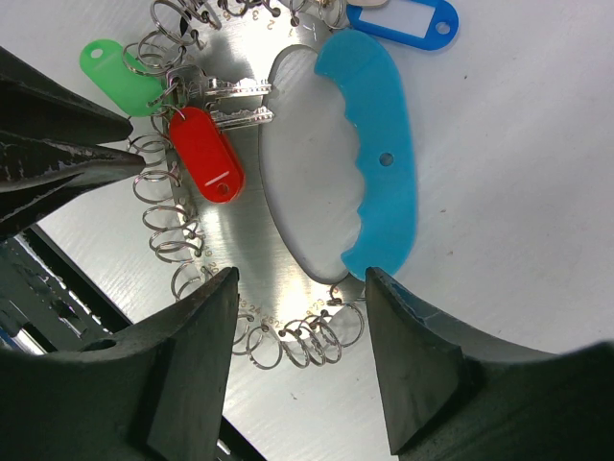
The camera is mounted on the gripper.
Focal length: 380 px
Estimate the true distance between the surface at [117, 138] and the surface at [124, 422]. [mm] 146
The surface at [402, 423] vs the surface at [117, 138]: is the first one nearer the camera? yes
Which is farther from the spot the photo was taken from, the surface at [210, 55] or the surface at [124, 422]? surface at [210, 55]
